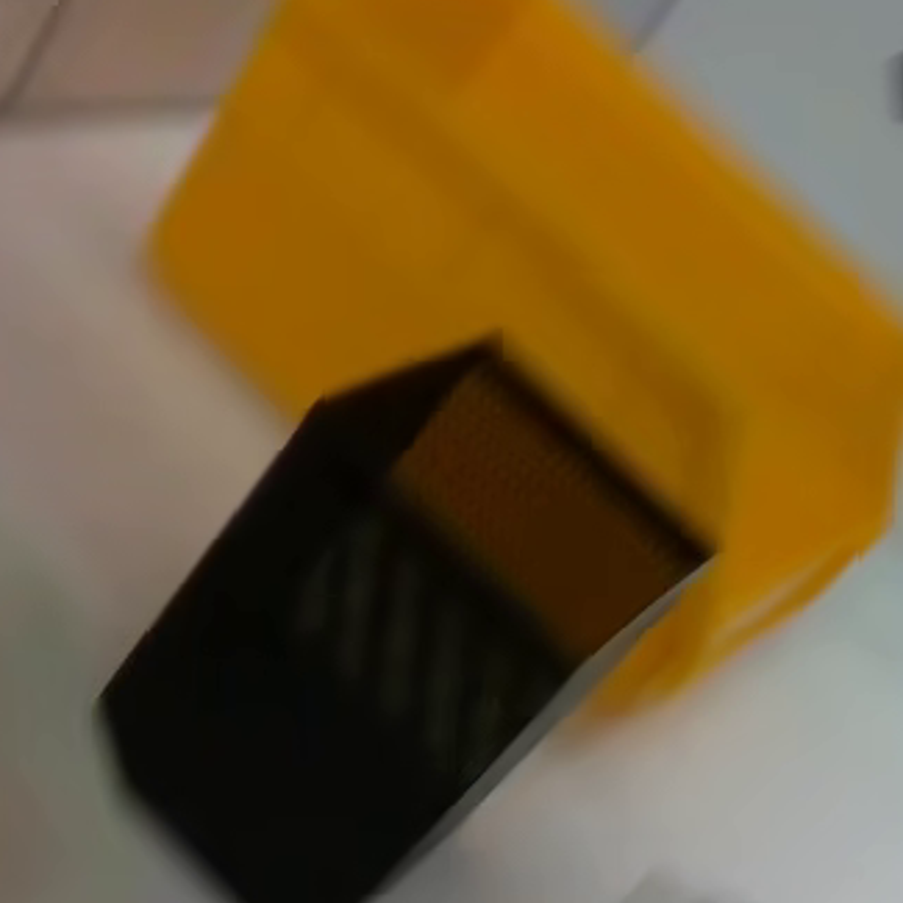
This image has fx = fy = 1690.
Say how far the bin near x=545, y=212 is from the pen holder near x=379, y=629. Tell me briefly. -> It's about 5.7 in.
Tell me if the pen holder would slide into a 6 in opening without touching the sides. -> yes
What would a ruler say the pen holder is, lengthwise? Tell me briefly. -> It comes to about 4.8 in.
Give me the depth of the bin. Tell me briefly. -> Estimated at 17.0 in.
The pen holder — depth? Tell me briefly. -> It's roughly 12.8 in from the lens.
